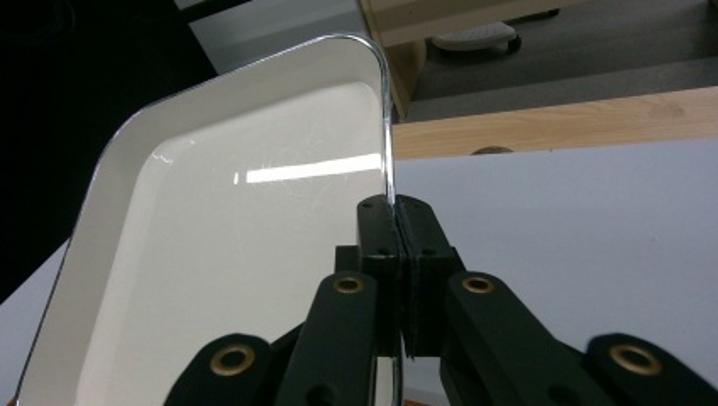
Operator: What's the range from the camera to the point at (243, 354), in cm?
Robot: About 5.0 centimeters.
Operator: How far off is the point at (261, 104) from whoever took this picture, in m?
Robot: About 0.164 meters.
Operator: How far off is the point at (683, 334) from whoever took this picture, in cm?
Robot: About 18.8 centimeters.
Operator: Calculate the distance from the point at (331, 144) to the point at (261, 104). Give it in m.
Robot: About 0.050 meters.
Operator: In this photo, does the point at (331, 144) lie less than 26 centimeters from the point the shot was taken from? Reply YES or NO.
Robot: YES.
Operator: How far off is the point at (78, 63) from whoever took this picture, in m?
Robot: About 1.017 meters.
